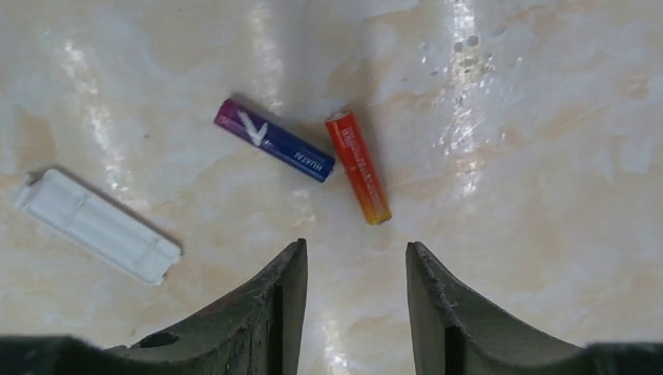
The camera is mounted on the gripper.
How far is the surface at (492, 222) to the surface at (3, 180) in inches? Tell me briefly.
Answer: That's roughly 7.4in.
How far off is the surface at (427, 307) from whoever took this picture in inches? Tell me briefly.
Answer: It's roughly 3.8in from the lens.
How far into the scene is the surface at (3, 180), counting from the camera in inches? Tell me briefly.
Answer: Looks like 7.0in.
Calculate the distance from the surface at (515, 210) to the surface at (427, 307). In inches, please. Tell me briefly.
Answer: I'd say 3.8in.
